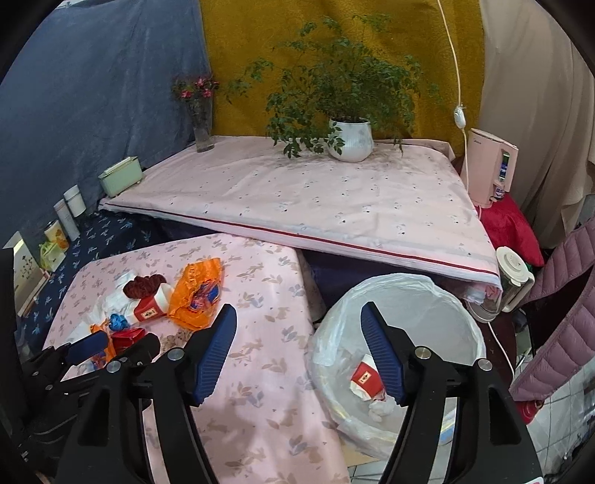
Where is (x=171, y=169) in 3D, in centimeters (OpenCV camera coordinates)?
(-55.9, -35.6, 85.9)

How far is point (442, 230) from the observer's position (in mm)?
408

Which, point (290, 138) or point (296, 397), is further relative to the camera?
point (290, 138)

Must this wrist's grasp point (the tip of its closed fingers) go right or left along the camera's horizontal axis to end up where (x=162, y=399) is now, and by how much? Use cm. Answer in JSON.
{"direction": "left", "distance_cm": 4.4}

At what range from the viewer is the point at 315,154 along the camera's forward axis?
0.779m

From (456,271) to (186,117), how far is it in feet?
4.440

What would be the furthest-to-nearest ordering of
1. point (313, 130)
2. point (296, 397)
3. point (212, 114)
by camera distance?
point (212, 114) → point (313, 130) → point (296, 397)

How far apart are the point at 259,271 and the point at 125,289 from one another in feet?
0.842

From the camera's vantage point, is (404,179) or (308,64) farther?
(308,64)

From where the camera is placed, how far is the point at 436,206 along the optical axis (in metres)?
0.488

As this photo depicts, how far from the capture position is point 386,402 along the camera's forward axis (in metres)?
0.344

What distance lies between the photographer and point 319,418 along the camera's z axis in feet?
0.703

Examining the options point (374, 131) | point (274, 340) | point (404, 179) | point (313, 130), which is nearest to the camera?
point (274, 340)

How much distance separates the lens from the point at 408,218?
44.7 cm

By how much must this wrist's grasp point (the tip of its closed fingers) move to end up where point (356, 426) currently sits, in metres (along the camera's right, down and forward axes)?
(0.061, 0.153, 0.061)

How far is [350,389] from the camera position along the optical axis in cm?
39.7

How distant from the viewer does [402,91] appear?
54.2cm

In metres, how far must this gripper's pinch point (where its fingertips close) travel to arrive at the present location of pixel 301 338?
0.193

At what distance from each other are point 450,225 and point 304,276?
0.375 metres

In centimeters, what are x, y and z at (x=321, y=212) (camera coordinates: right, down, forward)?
(4.6, -7.9, 47.8)

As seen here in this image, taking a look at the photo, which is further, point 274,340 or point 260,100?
point 260,100

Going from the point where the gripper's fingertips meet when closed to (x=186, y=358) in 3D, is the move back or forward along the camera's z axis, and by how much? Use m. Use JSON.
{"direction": "back", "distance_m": 0.057}

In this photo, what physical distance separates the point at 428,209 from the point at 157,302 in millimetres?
588

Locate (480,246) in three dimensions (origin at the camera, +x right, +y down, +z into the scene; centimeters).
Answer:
(36.1, -0.8, 35.5)

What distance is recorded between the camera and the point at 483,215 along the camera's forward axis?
55.5 centimetres

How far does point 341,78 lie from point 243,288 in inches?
23.84

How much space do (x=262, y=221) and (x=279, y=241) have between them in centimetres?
5.5
